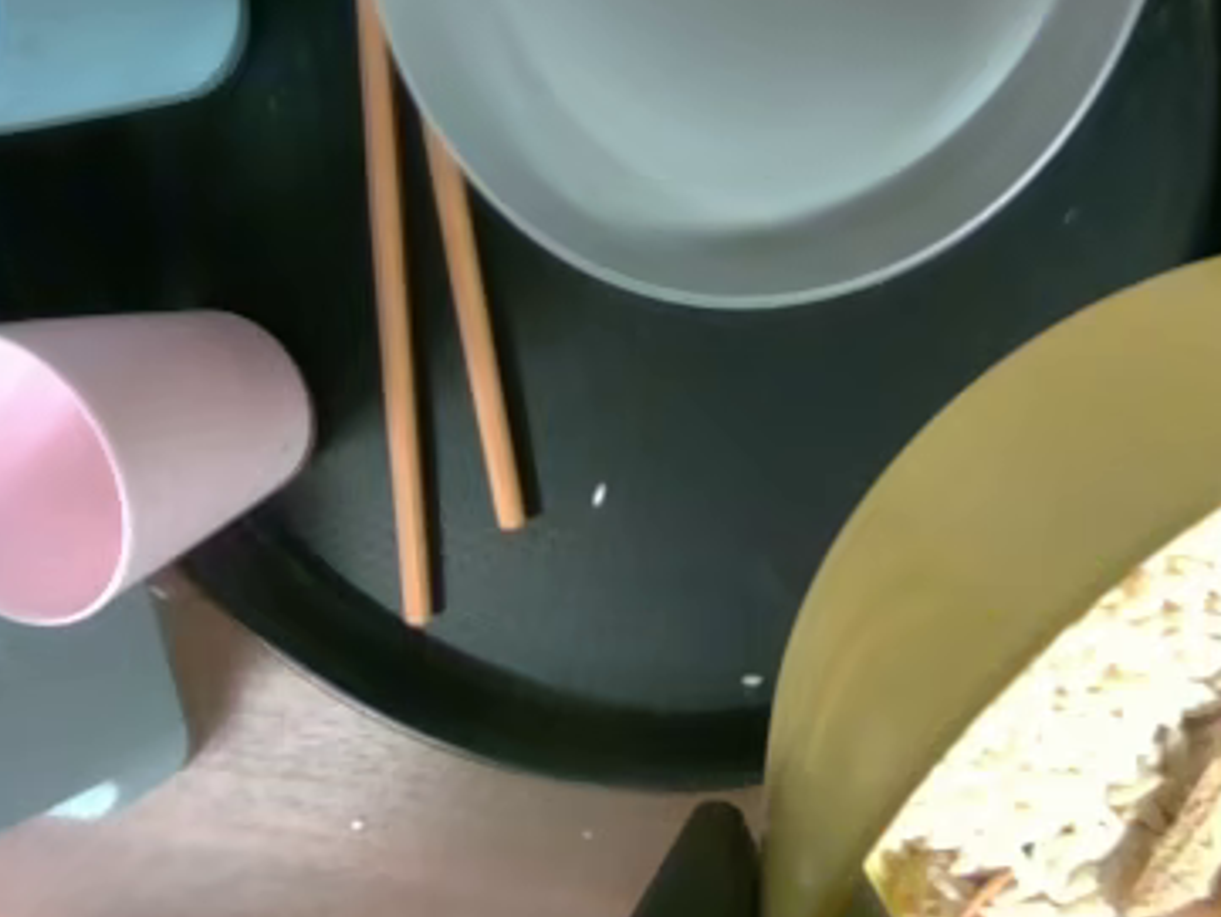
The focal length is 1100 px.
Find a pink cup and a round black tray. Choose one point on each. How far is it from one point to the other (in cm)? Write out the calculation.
Pink cup: pixel (45, 461), depth ≈ 29.5 cm
Round black tray: pixel (715, 424), depth ≈ 29.9 cm
Difference across the image ≈ 18.1 cm
Depth difference = 29.9 - 29.5 = 0.4 cm
Straight-line distance = sqrt(difference across the image^2 + depth difference^2) = sqrt(18.1^2 + 0.4^2) = 18.1 cm
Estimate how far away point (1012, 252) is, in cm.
26.3
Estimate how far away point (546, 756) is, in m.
0.330
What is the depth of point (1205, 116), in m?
0.242
